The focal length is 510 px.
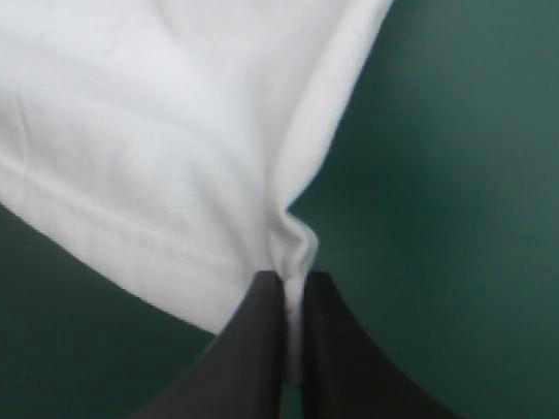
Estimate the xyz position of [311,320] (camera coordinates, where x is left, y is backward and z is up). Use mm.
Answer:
(-6, -97, -21)

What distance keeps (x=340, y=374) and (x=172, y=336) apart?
177 mm

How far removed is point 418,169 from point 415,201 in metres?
0.013

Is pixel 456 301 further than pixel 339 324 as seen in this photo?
Yes

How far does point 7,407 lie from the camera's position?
26.8 centimetres

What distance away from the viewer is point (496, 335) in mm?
212

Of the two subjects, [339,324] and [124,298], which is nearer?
[339,324]

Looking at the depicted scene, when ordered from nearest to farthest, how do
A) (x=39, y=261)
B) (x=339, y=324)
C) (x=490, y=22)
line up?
(x=339, y=324) → (x=490, y=22) → (x=39, y=261)

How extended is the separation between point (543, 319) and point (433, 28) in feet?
0.405

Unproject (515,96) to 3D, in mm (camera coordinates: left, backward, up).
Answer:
(-90, -193, 43)

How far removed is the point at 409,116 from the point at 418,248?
0.179 feet

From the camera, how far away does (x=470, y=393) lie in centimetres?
21.9

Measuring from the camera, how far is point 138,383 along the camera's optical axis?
0.821 ft

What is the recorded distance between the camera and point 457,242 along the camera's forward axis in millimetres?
208

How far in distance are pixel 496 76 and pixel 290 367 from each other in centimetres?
14.0

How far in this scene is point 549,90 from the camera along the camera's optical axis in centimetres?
19.0

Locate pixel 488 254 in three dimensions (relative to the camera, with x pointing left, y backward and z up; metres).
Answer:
(-0.084, -0.207, -0.018)

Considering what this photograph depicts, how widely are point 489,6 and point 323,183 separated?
9.3cm

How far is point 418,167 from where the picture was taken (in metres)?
0.206

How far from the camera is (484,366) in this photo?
0.708 feet

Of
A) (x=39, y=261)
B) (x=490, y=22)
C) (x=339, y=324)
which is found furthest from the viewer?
(x=39, y=261)

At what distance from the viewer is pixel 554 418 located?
0.703ft
